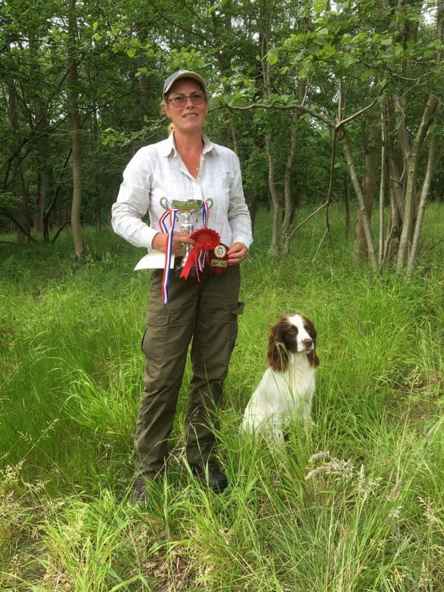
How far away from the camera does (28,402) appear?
2.90 m

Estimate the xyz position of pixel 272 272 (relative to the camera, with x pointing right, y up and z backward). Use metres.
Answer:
(0.69, 0.32, -5.65)

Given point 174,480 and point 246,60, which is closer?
point 174,480

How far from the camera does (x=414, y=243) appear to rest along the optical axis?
4.51 meters

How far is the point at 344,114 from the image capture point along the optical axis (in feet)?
16.4

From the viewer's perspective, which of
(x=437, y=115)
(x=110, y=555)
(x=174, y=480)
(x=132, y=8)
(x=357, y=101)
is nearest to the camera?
(x=110, y=555)

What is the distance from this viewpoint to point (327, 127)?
6312 mm

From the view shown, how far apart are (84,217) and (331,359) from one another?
674 inches

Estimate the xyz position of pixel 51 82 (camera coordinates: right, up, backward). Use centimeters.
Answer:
(-369, 462, -896)

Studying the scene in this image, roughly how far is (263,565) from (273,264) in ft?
15.6

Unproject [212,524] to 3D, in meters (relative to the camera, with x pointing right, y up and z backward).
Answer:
(-0.04, -0.99, -1.79)

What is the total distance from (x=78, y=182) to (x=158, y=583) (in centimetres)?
864

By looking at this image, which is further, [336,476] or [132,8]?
[132,8]

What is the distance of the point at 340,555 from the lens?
155cm

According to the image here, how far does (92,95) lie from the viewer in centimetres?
882

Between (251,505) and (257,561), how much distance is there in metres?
0.28

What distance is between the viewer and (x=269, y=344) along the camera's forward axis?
2582mm

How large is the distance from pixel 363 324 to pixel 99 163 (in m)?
10.5

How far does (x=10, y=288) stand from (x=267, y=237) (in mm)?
6501

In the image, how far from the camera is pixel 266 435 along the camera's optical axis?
2229 mm

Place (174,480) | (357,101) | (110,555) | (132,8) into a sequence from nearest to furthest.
1. (110,555)
2. (174,480)
3. (357,101)
4. (132,8)

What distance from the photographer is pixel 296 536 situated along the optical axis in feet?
5.57
